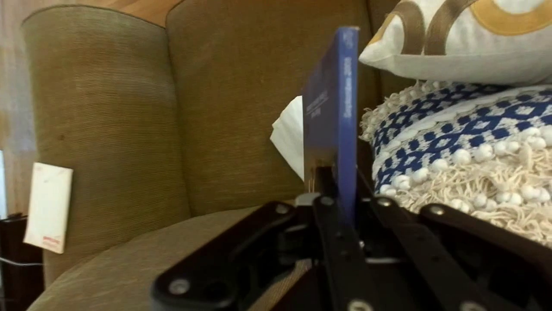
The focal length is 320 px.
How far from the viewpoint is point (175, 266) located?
91mm

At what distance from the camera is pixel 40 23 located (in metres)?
0.758

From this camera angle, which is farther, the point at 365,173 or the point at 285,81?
the point at 285,81

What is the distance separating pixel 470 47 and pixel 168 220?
77.9 cm

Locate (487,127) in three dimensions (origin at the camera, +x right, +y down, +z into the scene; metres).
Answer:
(0.231, -0.032, 0.351)

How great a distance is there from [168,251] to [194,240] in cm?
5.4

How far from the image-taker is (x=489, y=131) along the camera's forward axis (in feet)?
1.119

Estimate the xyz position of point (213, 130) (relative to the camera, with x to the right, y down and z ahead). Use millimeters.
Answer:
(-175, -71, 850)

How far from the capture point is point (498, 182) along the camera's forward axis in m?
0.279

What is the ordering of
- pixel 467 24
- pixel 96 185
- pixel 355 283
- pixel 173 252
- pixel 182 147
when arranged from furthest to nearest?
1. pixel 182 147
2. pixel 96 185
3. pixel 173 252
4. pixel 467 24
5. pixel 355 283

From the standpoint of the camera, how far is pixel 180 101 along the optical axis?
89.7 centimetres

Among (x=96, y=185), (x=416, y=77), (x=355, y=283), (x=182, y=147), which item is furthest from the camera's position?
(x=182, y=147)

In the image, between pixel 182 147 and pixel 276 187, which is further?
pixel 182 147

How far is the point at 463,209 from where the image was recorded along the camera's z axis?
0.284 meters

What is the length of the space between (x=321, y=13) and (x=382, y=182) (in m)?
0.457

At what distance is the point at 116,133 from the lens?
0.772m

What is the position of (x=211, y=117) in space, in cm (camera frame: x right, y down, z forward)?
(-17.8, -10.6, 84.9)

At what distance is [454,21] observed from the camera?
333mm

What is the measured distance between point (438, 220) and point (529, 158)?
0.235 metres

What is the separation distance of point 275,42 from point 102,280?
62.5cm

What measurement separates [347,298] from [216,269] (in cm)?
3.8

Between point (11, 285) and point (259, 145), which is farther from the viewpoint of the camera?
point (11, 285)

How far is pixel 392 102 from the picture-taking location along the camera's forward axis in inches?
23.21
